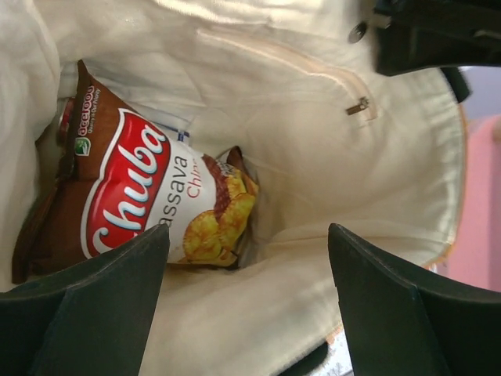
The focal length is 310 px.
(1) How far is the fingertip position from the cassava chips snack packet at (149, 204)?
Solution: 0.135 meters in a straight line.
